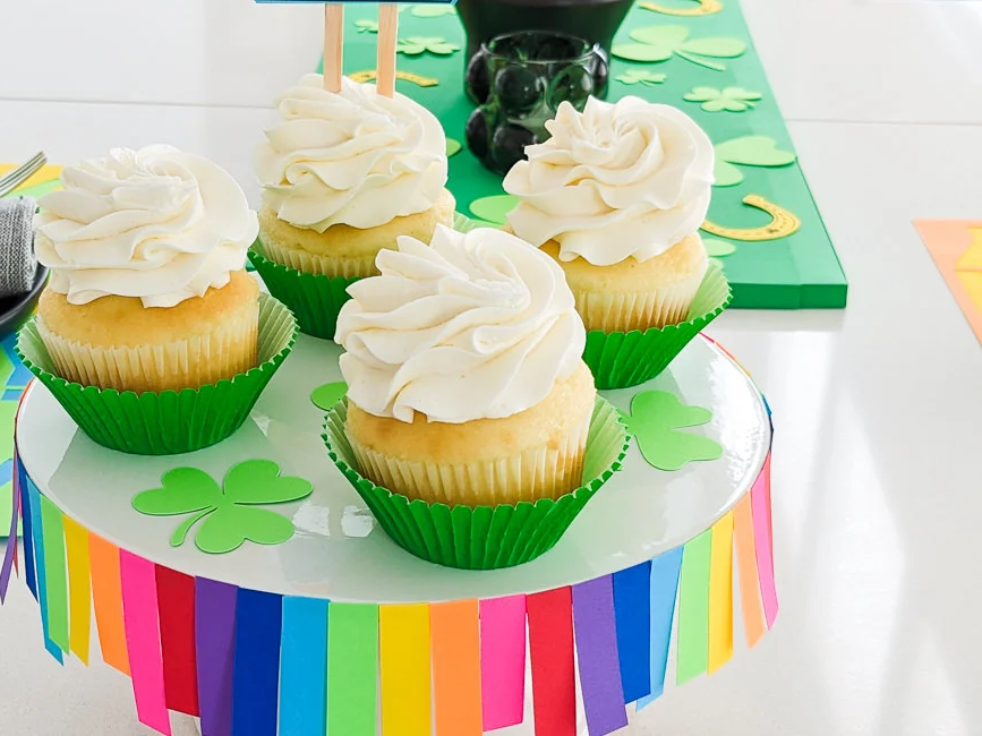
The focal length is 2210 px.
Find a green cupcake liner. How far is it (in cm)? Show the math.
Pixel: (484, 522)
Edges: (376, 515), (617, 470)
Apparent span = sqrt((617 - 376)^2 + (515 - 470)^2) = 245 px
True span ≈ 6.7 cm
Depth = focal length * true span / apparent span = 2210 * 6.7 / 245 = 60.4 cm
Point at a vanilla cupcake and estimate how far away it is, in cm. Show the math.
Pixel: (467, 373)
Edges: (437, 229), (506, 503)
Apparent span = sqrt((506 - 437)^2 + (503 - 229)^2) = 283 px
True span ≈ 7.8 cm
Depth = focal length * true span / apparent span = 2210 * 7.8 / 283 = 60.9 cm
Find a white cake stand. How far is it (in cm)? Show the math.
Pixel: (389, 571)
Edges: (43, 493), (754, 480)
Apparent span = sqrt((754 - 43)^2 + (493 - 480)^2) = 711 px
True span ≈ 20.7 cm
Depth = focal length * true span / apparent span = 2210 * 20.7 / 711 = 64.3 cm
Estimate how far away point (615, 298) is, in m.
0.68
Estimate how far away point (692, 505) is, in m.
0.62
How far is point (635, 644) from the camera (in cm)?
61.0
